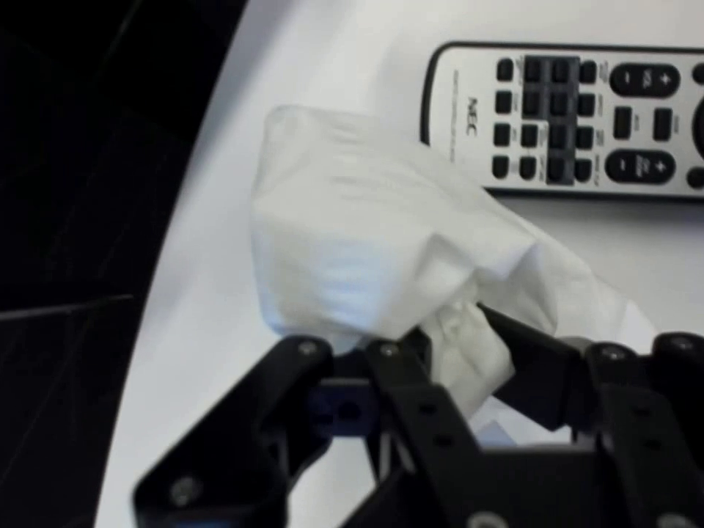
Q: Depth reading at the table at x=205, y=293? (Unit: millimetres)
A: 204 millimeters
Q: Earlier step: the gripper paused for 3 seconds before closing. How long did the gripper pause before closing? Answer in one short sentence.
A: The gripper paused for 3 seconds.
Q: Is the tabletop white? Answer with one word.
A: Yes
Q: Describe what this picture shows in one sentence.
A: A black robotic gripper holds a crumpled white tissue or cloth above a white surface, with an NEC remote control lying nearby.
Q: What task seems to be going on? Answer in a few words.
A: Picking up a white tissue or cloth
